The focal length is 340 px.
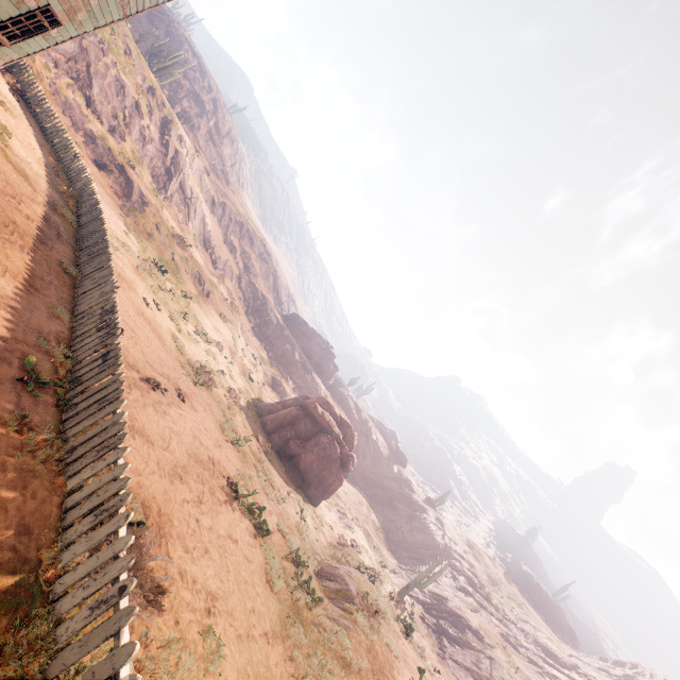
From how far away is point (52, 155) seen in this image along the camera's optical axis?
14391 millimetres

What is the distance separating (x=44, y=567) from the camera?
11.3 ft

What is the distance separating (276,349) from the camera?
46.9 metres

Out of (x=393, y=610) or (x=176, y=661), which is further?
(x=393, y=610)

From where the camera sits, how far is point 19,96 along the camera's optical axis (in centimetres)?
1509

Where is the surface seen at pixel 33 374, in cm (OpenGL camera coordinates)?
(-469, -53, -520)

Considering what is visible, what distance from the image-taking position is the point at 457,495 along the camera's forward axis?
75.4m

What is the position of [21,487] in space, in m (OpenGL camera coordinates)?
(-3.64, -1.68, -3.89)

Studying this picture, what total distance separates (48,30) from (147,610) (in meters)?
13.5

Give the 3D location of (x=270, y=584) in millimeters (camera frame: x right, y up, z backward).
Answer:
(-1677, -5903, -8195)

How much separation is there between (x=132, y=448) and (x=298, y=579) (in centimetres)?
644

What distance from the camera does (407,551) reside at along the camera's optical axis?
41.4 meters

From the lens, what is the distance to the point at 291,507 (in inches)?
658

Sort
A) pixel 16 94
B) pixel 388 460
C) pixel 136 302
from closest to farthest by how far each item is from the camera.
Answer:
pixel 136 302
pixel 16 94
pixel 388 460

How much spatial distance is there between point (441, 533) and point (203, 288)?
4408cm

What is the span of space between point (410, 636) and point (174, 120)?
145 feet

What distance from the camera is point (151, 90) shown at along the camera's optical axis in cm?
3209

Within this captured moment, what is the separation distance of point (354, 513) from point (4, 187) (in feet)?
129

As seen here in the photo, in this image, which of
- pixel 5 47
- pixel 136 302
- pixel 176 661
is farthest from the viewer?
pixel 136 302

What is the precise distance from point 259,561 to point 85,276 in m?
9.17

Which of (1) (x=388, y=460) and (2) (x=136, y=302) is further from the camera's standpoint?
(1) (x=388, y=460)

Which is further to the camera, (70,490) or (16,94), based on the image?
(16,94)

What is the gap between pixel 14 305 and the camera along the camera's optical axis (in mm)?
6004
